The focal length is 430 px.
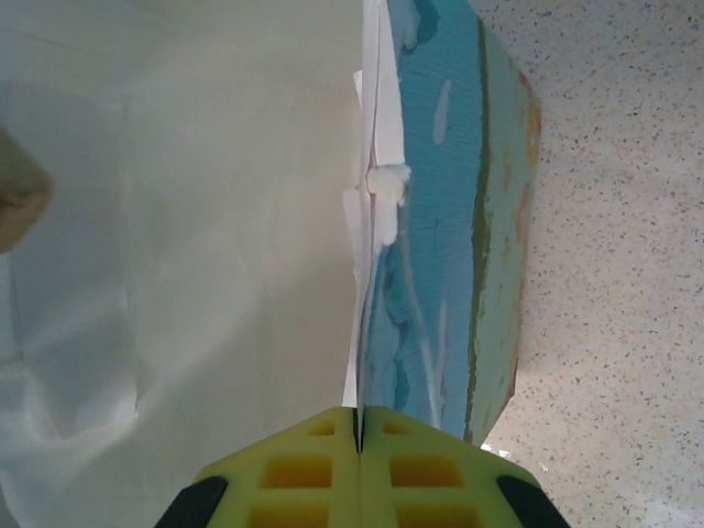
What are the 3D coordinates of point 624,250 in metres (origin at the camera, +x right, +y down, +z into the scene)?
(0.204, -0.014, 0.322)

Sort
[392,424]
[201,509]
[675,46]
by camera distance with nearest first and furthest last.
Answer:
[201,509], [392,424], [675,46]

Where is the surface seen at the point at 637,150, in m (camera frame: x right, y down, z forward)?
(0.212, -0.088, 0.318)

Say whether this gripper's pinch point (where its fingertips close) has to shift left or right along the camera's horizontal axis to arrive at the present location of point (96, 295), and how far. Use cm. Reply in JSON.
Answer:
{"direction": "left", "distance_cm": 29.4}

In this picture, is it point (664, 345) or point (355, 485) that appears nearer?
point (355, 485)

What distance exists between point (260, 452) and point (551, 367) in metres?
0.320

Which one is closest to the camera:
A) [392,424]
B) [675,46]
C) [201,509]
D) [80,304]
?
[201,509]

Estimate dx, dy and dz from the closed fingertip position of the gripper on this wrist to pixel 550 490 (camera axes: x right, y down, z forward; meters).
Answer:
(0.155, 0.141, 0.245)

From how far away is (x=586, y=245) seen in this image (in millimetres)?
328

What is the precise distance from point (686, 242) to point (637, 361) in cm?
9.4

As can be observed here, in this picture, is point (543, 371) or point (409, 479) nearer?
point (409, 479)

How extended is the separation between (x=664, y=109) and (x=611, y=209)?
0.264 ft

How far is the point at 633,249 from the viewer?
1.050 feet

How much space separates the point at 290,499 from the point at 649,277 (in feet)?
1.136

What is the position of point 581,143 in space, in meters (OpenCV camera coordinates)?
(0.175, -0.096, 0.328)

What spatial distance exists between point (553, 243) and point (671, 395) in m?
0.139

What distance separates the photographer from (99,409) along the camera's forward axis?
1.572ft

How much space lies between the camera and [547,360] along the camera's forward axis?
0.338 metres

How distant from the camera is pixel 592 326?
32.8 cm

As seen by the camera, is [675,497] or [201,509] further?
[675,497]

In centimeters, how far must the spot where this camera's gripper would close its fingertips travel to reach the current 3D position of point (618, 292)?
30.5

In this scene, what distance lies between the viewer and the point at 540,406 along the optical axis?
1.114 ft

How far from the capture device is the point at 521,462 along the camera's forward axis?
1.127 ft

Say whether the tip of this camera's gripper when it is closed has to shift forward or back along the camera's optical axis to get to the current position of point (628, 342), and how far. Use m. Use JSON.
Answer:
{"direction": "forward", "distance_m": 0.229}

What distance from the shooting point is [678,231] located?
312 mm

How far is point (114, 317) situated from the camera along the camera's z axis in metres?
0.493

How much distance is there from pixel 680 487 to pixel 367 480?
1.218 feet
